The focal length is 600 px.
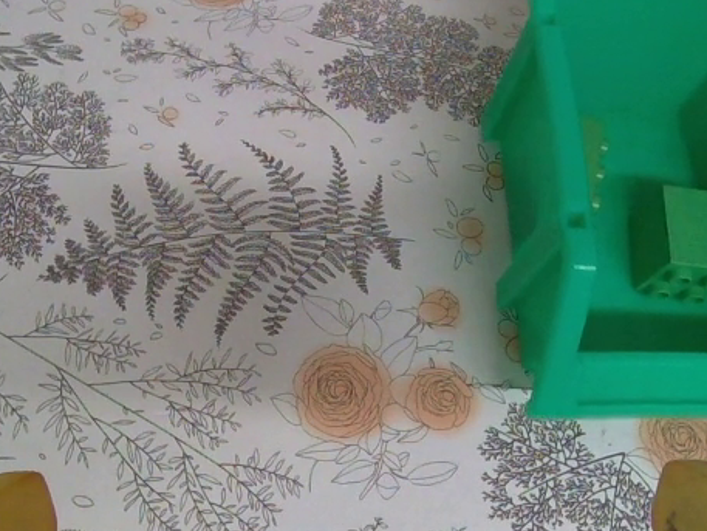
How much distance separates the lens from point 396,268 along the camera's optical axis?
0.903 ft

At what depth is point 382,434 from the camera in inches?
9.61

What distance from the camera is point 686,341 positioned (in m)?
0.27

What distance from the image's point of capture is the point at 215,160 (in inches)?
11.39

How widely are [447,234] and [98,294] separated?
159 millimetres

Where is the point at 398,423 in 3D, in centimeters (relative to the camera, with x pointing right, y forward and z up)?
(1.8, 24.7, -6.5)

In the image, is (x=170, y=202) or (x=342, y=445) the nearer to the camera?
(x=342, y=445)

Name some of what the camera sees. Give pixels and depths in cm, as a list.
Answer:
- green brick (689, 237): 25.7 cm

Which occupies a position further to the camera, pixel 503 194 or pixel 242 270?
pixel 503 194

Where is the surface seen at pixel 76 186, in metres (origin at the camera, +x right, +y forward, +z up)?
(-0.129, 0.276, 0.037)

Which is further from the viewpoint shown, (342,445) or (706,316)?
(706,316)

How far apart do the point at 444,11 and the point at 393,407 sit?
0.743ft

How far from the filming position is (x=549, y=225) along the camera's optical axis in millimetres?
215

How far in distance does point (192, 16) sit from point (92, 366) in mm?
194

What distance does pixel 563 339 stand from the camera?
20.7 centimetres

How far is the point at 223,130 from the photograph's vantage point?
0.30 meters

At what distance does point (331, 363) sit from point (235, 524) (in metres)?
0.07

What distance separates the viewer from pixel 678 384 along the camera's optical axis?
223 millimetres
